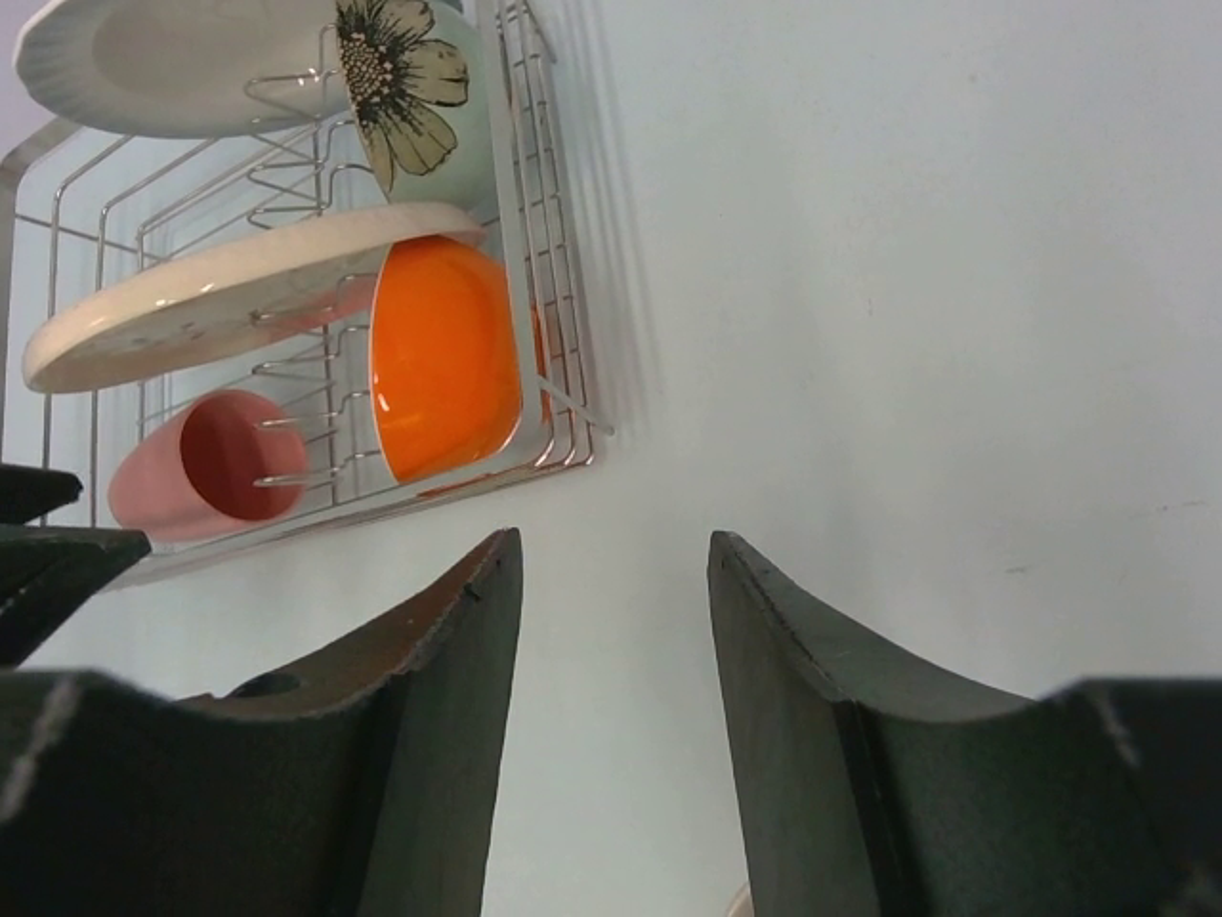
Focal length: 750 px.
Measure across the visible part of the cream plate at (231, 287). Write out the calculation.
Physical size: about 17.7 cm
Opposite edges: (24, 365), (475, 221)
Size in pixels = sqrt((475 - 24)^2 + (365 - 221)^2) = 473 px
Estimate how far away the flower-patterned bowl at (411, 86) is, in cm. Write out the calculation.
Physical size: about 5.7 cm
Opposite edges: (354, 109), (485, 95)
Size in pixels = sqrt((485 - 354)^2 + (109 - 95)^2) = 132 px
Depth = focal length * physical size / size in pixels = 750 * 5.7 / 132 = 32.4 cm
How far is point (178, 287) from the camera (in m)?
0.246
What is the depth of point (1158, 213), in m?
0.283
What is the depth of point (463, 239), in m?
0.318
